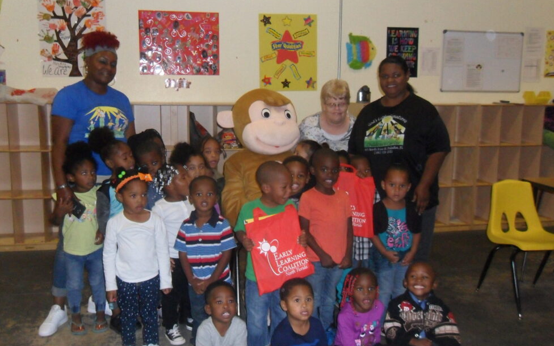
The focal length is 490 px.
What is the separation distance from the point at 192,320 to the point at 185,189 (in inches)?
32.1

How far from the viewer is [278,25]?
4.73 meters

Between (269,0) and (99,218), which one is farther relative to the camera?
(269,0)

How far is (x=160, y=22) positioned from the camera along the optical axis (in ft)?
14.9

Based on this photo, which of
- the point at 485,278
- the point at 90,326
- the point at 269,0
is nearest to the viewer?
the point at 90,326

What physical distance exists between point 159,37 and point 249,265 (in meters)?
2.96

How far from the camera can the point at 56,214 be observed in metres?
2.54

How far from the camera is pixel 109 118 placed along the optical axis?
9.02ft

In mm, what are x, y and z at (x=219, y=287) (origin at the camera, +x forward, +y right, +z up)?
(2186, -257, -514)

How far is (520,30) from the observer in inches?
208

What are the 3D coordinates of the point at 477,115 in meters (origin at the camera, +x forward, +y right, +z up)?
(4.91, 2.03, 0.58)

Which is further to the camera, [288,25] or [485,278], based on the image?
[288,25]

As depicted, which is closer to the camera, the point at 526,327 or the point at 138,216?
the point at 138,216

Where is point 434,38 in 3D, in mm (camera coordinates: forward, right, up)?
(5092, 1655, 1417)

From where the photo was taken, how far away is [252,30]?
471 cm

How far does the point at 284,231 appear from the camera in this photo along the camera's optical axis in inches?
89.1

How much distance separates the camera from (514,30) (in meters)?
5.26

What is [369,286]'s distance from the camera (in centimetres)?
225

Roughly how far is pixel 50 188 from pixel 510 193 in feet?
12.9

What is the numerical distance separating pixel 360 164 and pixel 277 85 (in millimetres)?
2328

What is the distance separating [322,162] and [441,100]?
3.32 metres

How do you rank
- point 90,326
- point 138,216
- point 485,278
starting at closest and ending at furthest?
1. point 138,216
2. point 90,326
3. point 485,278

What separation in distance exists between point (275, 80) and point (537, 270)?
2.82 meters
